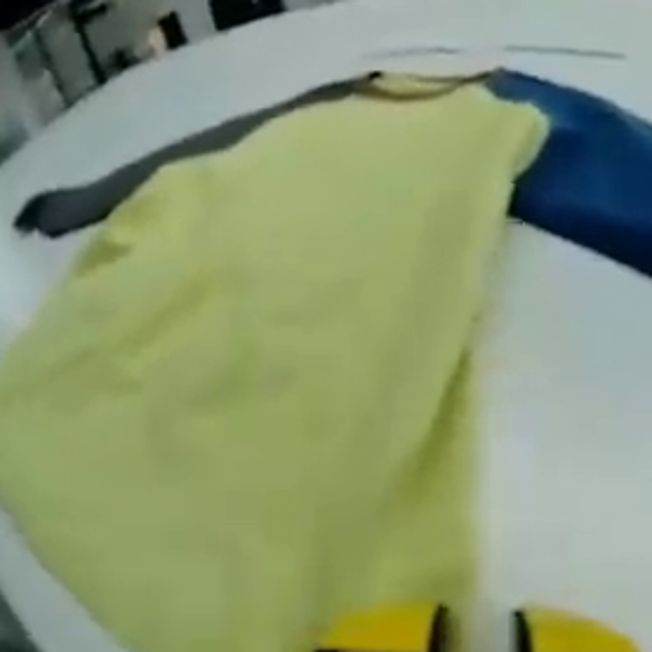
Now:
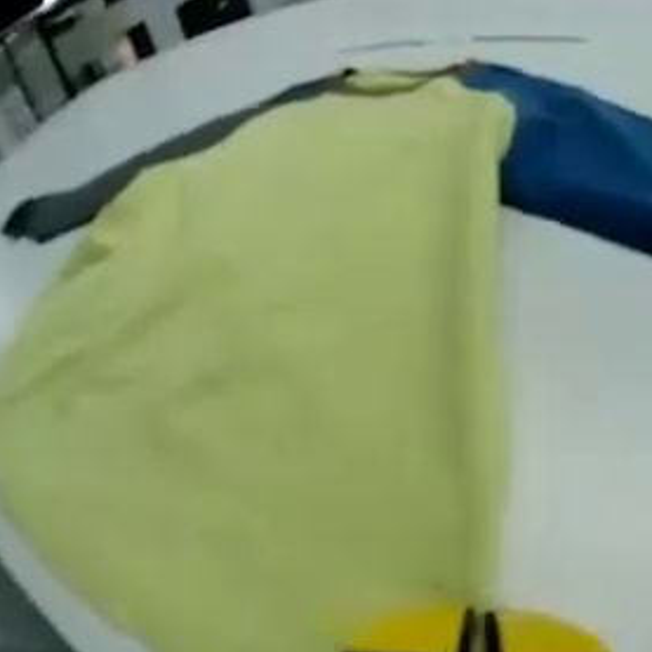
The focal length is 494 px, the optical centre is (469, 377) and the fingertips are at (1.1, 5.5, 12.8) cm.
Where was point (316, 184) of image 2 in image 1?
[337, 194]
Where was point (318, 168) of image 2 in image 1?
[340, 176]
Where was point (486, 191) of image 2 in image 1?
[499, 204]
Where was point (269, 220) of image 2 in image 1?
[287, 229]
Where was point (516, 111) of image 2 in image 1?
[548, 123]
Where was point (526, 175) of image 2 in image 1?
[543, 190]
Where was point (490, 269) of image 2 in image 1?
[497, 284]
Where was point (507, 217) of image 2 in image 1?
[517, 232]
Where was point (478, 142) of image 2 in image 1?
[498, 153]
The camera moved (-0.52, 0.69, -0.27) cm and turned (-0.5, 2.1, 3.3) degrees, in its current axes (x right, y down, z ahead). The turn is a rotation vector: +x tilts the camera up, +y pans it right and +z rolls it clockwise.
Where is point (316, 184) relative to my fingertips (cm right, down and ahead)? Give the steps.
In image 1: (337, 194)
Lens distortion: too large to triangulate
Estimated depth ≈ 26.3 cm
Right of the camera ≈ -8.9 cm
Down from the camera ≈ -11.3 cm
Offset = (right, down, depth) − fingertips = (-8.9, -11.3, 26.3) − (1.1, 5.5, 12.8) = (-10.0, -16.8, 13.5) cm
Would the fingertips close on that exact spot? no
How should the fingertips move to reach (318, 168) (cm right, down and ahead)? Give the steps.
In image 1: (340, 176)
Lens distortion: too large to triangulate
Estimated depth ≈ 27.6 cm
Right of the camera ≈ -9.3 cm
Down from the camera ≈ -13.0 cm
Offset = (right, down, depth) − fingertips = (-9.3, -13.0, 27.6) − (1.1, 5.5, 12.8) = (-10.4, -18.5, 14.8) cm
Would the fingertips close on that exact spot? no
